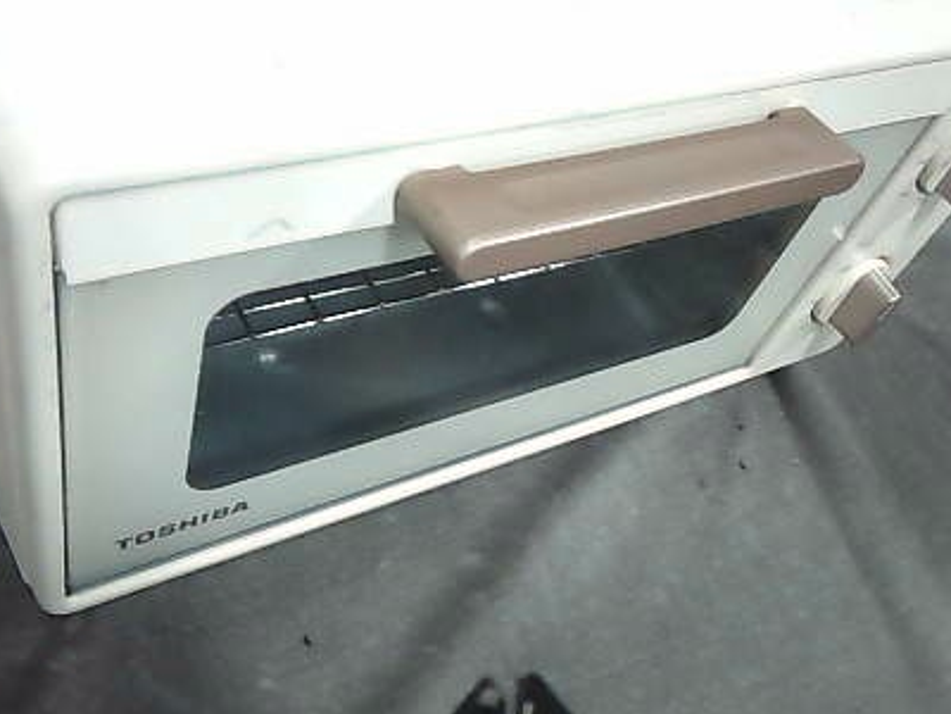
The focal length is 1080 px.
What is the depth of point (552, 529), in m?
0.436
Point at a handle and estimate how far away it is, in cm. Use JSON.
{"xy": [545, 213], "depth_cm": 25.0}
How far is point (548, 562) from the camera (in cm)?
42.6
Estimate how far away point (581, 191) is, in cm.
25.9
